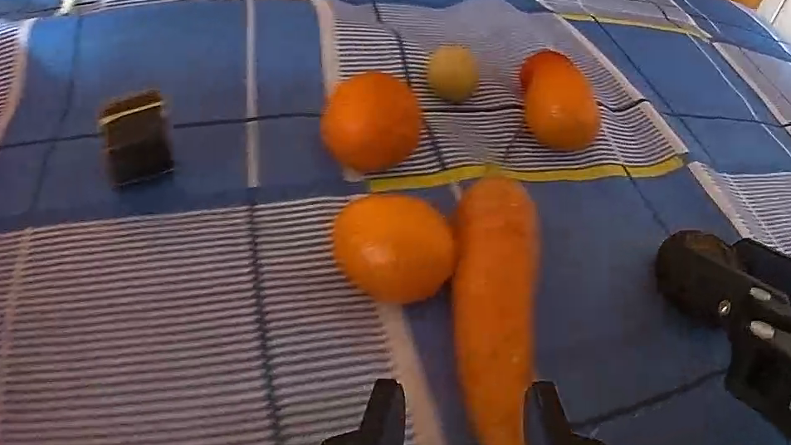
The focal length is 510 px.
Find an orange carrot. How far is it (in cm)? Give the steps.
Location: (495, 279)
Opposite edges: (454, 324), (532, 328)
Size in the image = √((532 - 454)² + (328 - 324)²) = 78 px
True size ≈ 2.3 cm
Distance = focal length · true size / size in the image = 510 · 2.3 / 78 = 15.0 cm
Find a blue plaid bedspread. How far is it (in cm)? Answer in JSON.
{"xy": [168, 343], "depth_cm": 13.5}
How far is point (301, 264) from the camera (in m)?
0.165
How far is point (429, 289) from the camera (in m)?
0.156
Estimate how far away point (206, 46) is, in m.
0.212
